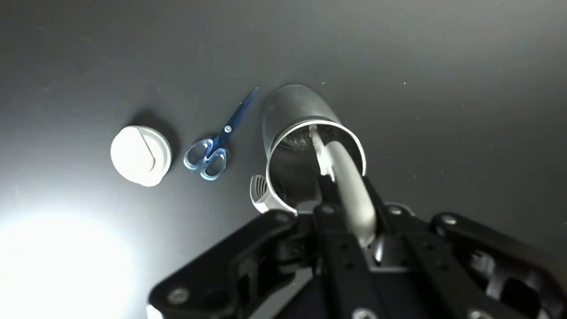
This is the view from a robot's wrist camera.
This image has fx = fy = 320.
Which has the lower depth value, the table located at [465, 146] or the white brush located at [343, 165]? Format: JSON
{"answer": "white brush"}
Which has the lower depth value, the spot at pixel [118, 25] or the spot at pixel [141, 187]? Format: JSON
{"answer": "spot at pixel [118, 25]"}
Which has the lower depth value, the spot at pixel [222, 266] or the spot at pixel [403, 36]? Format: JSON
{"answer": "spot at pixel [222, 266]"}
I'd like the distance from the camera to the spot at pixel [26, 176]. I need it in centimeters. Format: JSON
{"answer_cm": 50.0}
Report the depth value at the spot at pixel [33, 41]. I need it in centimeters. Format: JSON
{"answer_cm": 43.8}
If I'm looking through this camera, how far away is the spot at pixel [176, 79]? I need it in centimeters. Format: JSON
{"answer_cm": 46.5}
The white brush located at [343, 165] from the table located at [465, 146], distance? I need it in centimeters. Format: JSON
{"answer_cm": 44.8}
